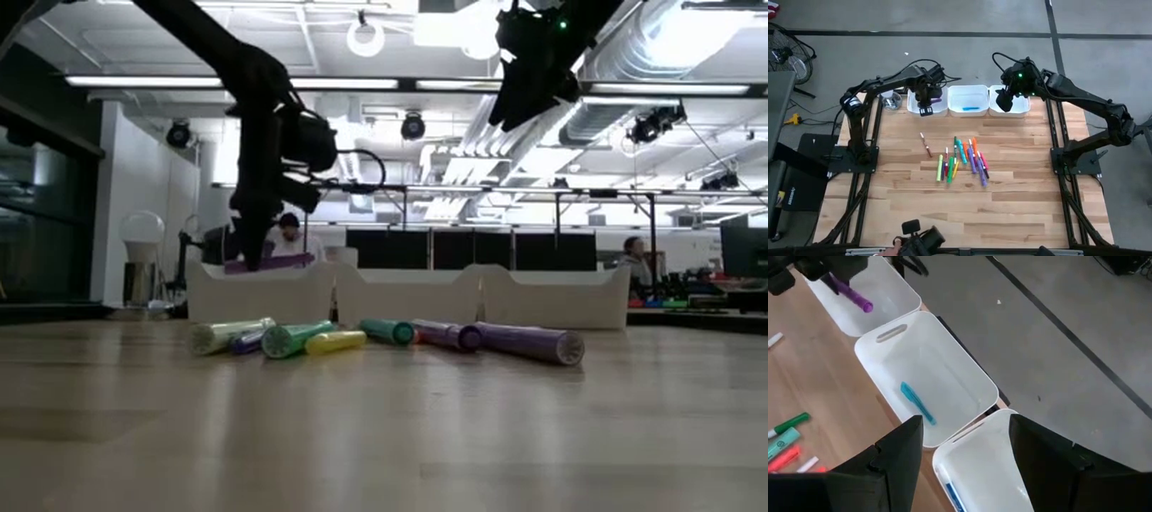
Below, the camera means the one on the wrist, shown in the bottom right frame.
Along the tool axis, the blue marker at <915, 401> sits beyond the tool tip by 252 mm.
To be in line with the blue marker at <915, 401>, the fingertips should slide 63 mm to the left.
